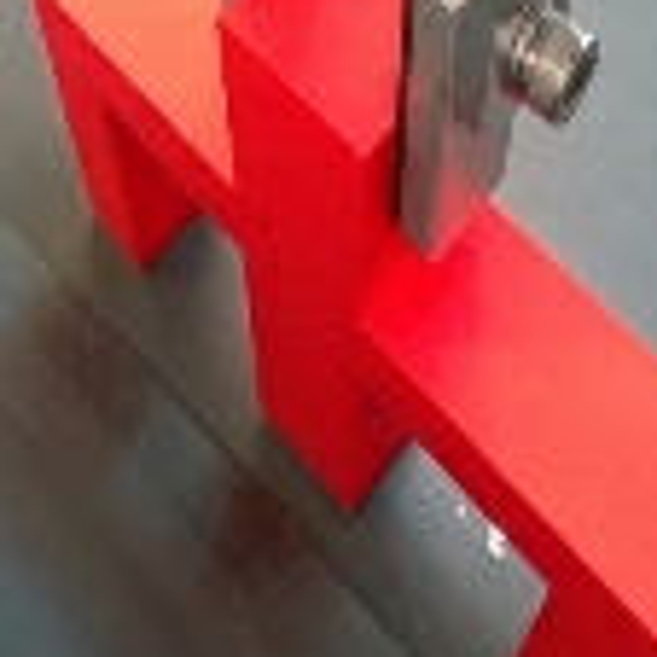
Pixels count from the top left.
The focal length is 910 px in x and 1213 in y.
> Which sits further from the lens, pixel [107, 392] or pixel [468, 148]?
Pixel [107, 392].
> Which sits further from the lens, pixel [26, 241] or pixel [543, 276]?
Pixel [26, 241].
> Which sits further from the lens, pixel [299, 380] or pixel [601, 113]?
Pixel [601, 113].
> What's the camera's distance to pixel [468, 322]? Measure in centimeters.
15.4 centimetres.
> Report the point-to-point distance between pixel [299, 380] and pixel [601, 113]. Measure in centimeters.
11.9 centimetres.
